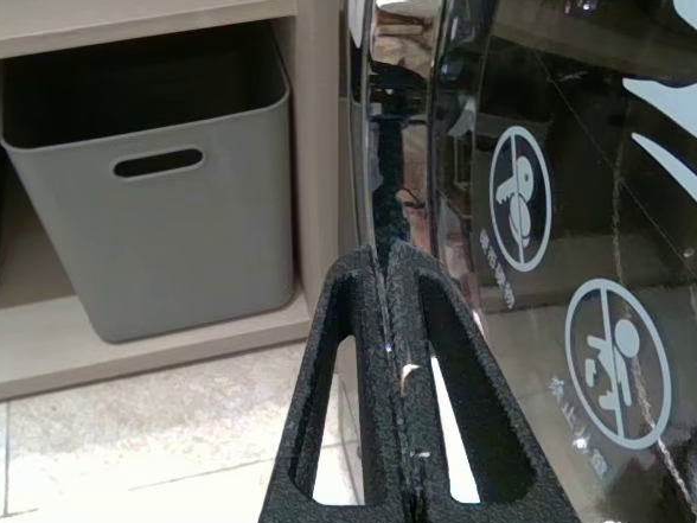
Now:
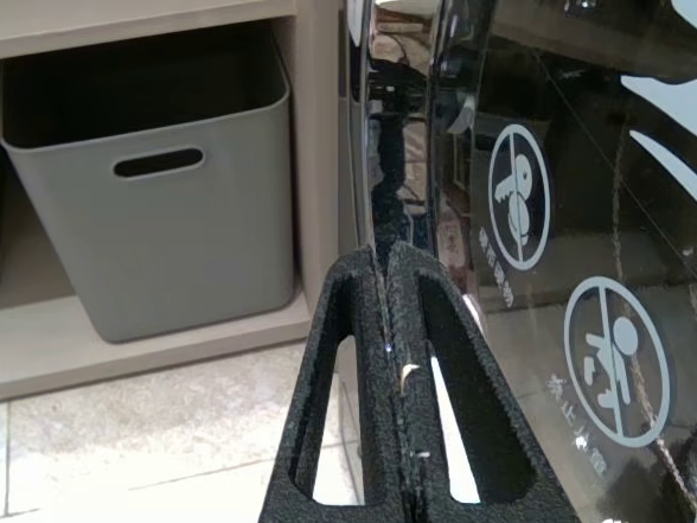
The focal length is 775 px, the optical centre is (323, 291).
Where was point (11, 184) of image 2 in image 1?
[10, 184]
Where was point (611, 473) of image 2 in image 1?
[611, 475]
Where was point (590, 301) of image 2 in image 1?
[592, 303]
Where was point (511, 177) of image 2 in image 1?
[512, 178]
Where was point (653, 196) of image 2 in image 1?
[654, 197]
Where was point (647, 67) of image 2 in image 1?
[649, 69]
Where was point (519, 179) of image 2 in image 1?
[521, 181]
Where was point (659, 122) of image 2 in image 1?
[660, 125]
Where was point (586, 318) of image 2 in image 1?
[587, 320]
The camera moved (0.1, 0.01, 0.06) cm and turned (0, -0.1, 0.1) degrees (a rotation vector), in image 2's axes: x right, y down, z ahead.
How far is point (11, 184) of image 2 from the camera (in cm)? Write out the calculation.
Match in image 1: (10, 184)
Lens distortion: small
Without the rotation = (10, 184) rotated by (0, 0.1, -0.1) degrees = (11, 185)
Disparity in y = 185 - 184 = 1 px, too small to triangulate
Depth by eye ≈ 103.3 cm
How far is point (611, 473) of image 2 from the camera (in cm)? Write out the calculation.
Match in image 1: (611, 475)
Lens distortion: small
Without the rotation = (611, 475) rotated by (0, 0.1, -0.1) degrees = (613, 475)
Disparity in x = 613 - 611 = 2 px, too small to triangulate
Depth by eye ≈ 24.6 cm
